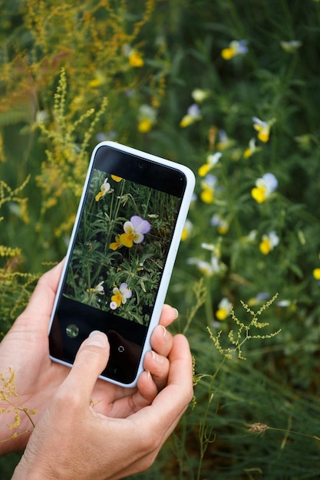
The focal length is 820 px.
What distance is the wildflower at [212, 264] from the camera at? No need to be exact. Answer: 646mm
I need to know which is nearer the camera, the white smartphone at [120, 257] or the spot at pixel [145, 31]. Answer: the white smartphone at [120, 257]
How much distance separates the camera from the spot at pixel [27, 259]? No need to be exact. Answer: 692mm
